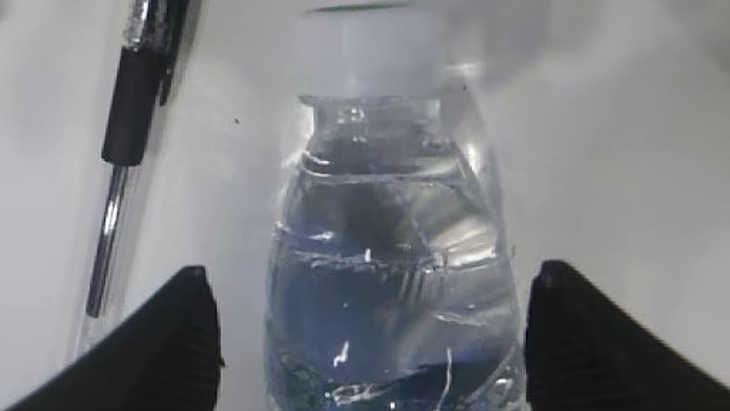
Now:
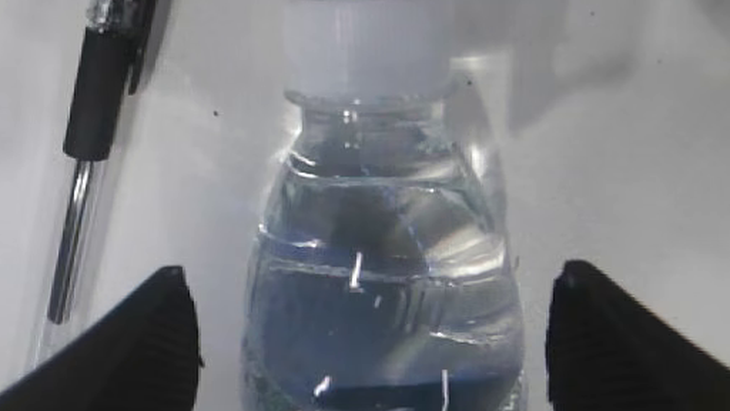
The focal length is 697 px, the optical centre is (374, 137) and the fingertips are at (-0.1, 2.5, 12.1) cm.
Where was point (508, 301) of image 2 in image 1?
[505, 289]
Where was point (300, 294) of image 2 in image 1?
[316, 283]
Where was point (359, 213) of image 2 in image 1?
[368, 208]
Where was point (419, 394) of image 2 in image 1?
[425, 369]
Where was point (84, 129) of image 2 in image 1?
[120, 137]
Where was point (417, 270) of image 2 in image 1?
[421, 259]
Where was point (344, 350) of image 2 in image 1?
[356, 333]
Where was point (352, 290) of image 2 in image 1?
[363, 278]
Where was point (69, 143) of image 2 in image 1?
[106, 149]
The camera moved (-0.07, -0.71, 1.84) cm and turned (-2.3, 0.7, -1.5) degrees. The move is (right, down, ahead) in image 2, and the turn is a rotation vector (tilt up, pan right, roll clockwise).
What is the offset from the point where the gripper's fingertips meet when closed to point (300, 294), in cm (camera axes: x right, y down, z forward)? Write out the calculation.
Same point in image 1: (316, 283)
Lens distortion: small
Corrected for the turn = (316, 283) rotated by (2.3, -0.7, 1.5) degrees = (304, 253)
Disparity in y = 253 - 294 = -41 px
Pixels from centre = 253 - 137 = 116 px
Depth = (focal length * move down - pixels from centre * move ahead) / disparity = (697 * (-0.71) - 116 * 1.84) / (-41) = (-494.87 - 213.44) / (-41) = -708.31 / (-41) = 17.3 cm
Right of the camera = (x - centre x) * depth / focal length = (300 - 374) * 17.3 / 697 = -1.8 cm
Down from the camera = (y - centre y) * depth / focal length = (294 - 137) * 17.3 / 697 = 3.9 cm
From the fingertips = (right, down, depth) - fingertips = (-1.8, 3.9, 17.3) - (-0.1, 2.5, 12.1) = (-1.7, 1.4, 5.2) cm
Between the fingers? no
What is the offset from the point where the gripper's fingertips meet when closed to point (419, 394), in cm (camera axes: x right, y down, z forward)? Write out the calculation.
Same point in image 1: (425, 369)
Lens distortion: small
Corrected for the turn = (425, 369) rotated by (2.3, -0.7, 1.5) degrees = (410, 339)
Disparity in y = 339 - 394 = -55 px
Pixels from centre = 339 - 137 = 202 px
Depth = (focal length * move down - pixels from centre * move ahead) / disparity = (697 * (-0.71) - 202 * 1.84) / (-55) = (-494.87 - 371.68) / (-55) = -866.55 / (-55) = 15.8 cm
Right of the camera = (x - centre x) * depth / focal length = (419 - 374) * 15.8 / 697 = 1.0 cm
Down from the camera = (y - centre y) * depth / focal length = (394 - 137) * 15.8 / 697 = 5.8 cm
From the fingertips = (right, down, depth) - fingertips = (1.0, 5.8, 15.8) - (-0.1, 2.5, 12.1) = (1.1, 3.3, 3.7) cm
Between the fingers? no
